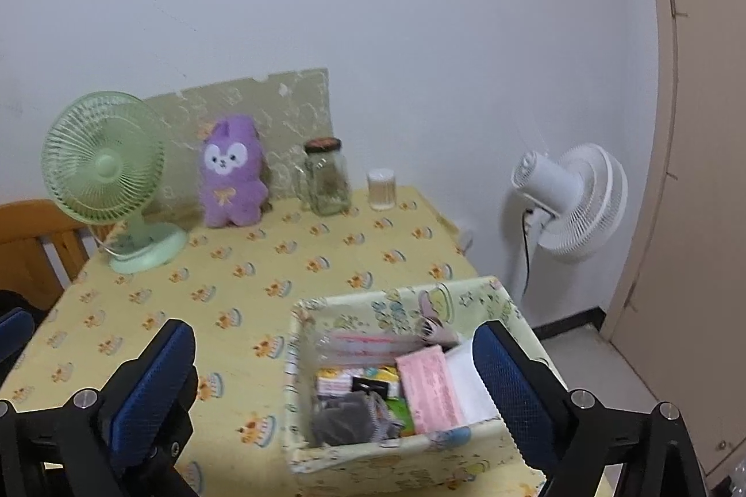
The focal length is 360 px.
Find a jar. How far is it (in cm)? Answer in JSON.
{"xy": [321, 180], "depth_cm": 66.9}
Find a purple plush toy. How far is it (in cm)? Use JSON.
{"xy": [235, 193], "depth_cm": 66.1}
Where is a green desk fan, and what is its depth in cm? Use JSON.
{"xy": [104, 146], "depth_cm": 43.9}
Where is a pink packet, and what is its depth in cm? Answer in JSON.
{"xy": [429, 393], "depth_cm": 25.0}
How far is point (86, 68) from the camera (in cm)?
60.2
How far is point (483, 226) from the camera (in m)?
0.887
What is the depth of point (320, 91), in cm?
70.4
